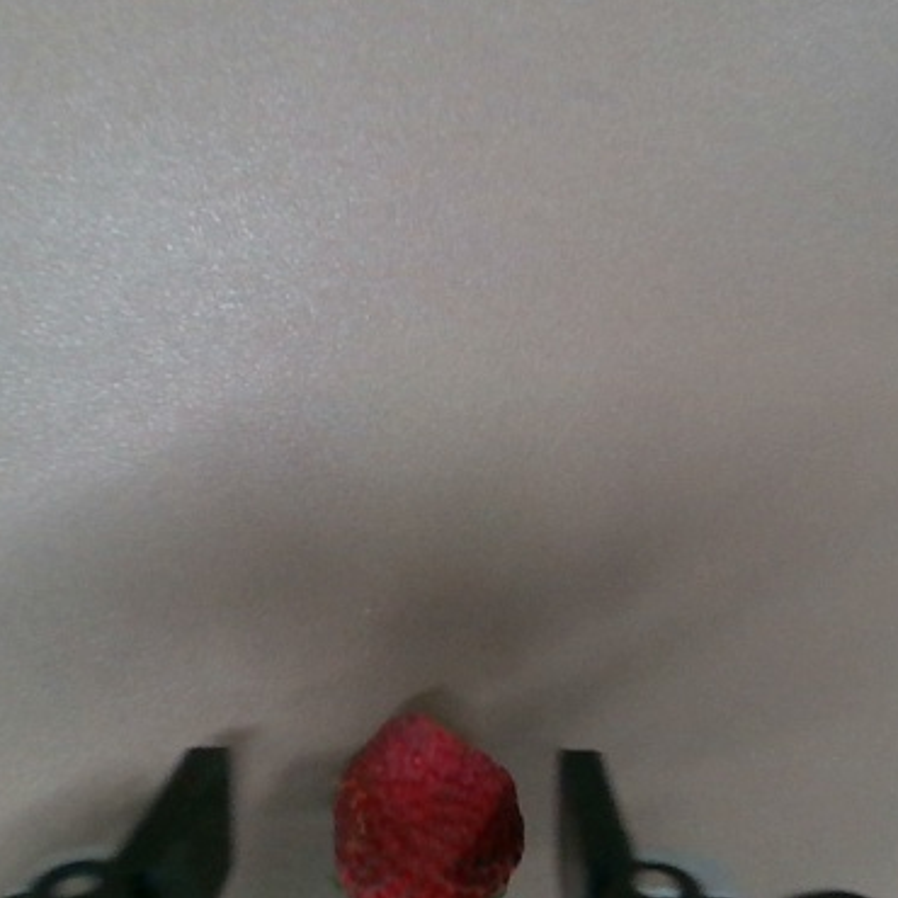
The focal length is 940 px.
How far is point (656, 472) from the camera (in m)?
0.169
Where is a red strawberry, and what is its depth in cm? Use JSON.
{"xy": [430, 831], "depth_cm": 14.4}
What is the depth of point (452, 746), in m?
0.152
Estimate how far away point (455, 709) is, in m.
0.163
